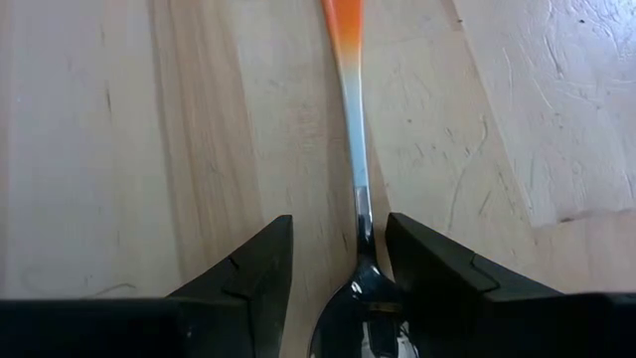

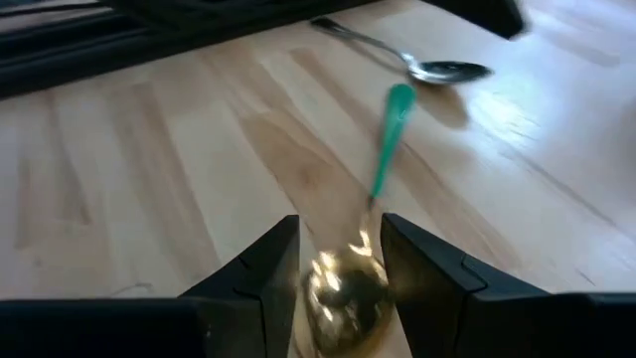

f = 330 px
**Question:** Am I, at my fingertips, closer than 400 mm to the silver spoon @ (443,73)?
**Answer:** yep

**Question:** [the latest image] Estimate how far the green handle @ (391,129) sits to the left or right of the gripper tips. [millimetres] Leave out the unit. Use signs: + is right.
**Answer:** +38

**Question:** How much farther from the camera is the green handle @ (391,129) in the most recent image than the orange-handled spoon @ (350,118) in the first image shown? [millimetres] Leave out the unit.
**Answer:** 101

